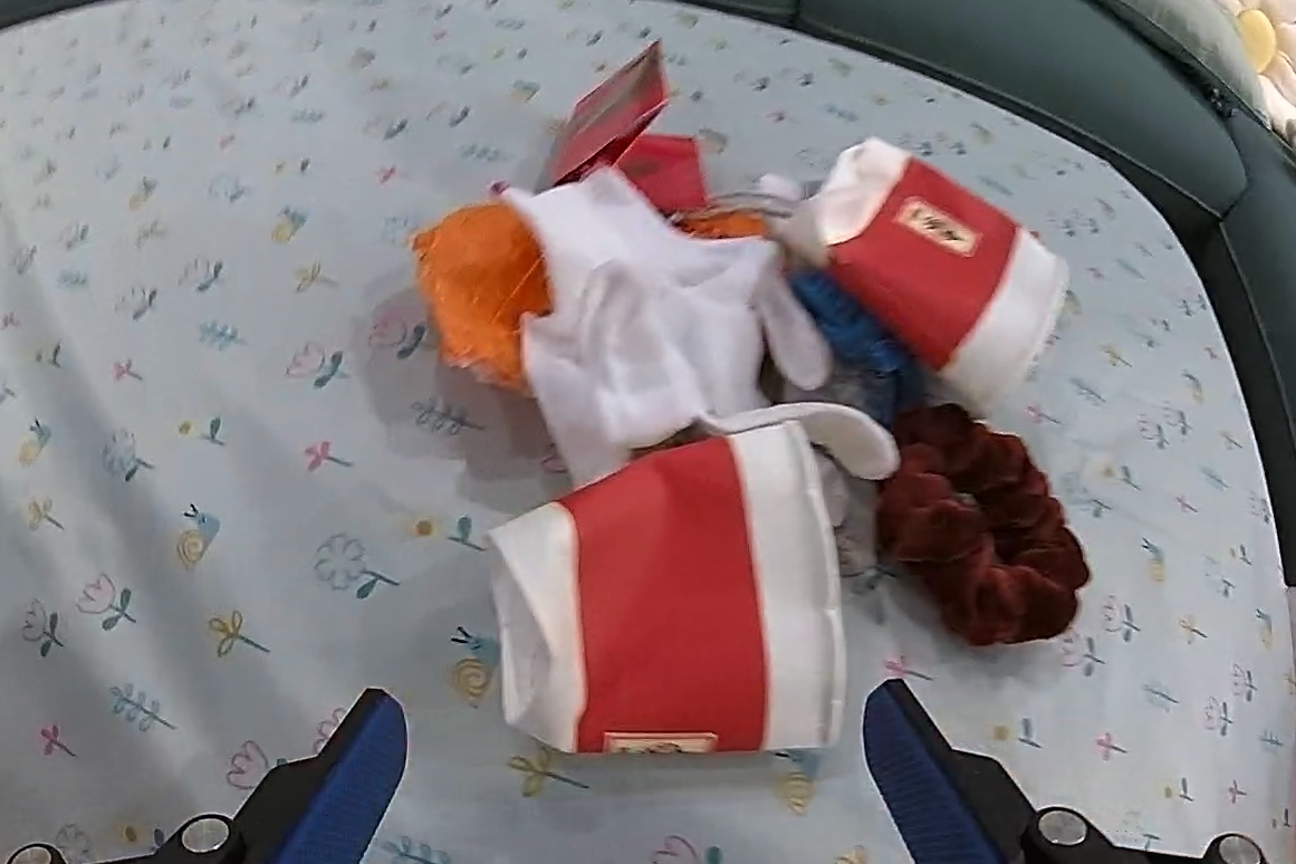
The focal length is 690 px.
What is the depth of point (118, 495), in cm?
18.7
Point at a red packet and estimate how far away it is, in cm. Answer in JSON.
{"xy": [612, 116], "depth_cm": 23.5}
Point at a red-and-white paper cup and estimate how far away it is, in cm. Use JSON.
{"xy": [668, 605], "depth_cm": 16.5}
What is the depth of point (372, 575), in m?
0.191
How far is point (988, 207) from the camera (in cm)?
20.4
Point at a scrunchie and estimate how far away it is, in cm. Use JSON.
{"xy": [971, 519], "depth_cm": 19.6}
